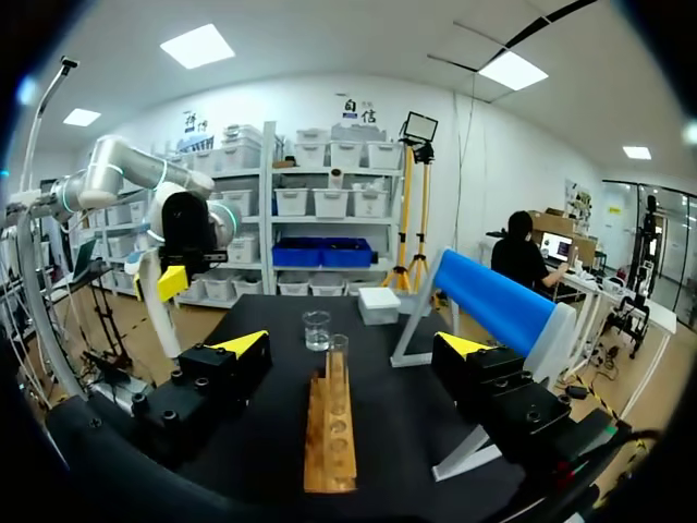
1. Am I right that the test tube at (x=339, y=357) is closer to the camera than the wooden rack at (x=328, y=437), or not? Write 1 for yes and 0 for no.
0
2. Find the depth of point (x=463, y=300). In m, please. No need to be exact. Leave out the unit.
0.3
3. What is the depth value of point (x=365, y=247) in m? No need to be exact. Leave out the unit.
2.2
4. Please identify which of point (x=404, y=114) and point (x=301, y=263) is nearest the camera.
point (x=301, y=263)
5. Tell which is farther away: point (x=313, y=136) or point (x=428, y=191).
point (x=428, y=191)
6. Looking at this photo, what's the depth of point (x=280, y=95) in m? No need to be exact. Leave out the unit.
2.0
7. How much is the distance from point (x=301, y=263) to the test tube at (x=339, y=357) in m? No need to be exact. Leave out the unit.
1.6
